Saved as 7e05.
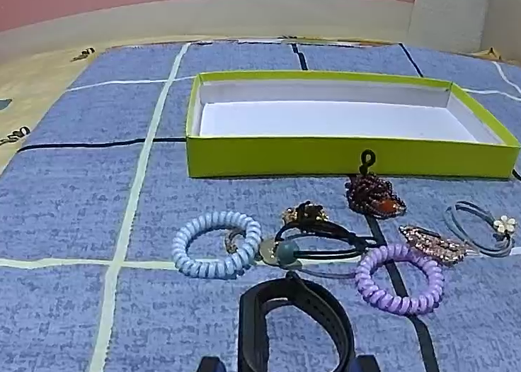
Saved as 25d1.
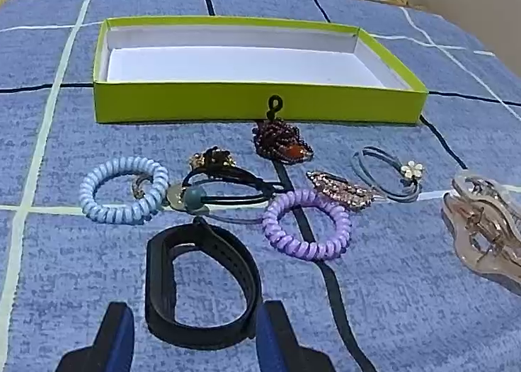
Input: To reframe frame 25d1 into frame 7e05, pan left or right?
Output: left
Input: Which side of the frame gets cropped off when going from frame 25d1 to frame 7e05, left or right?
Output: right
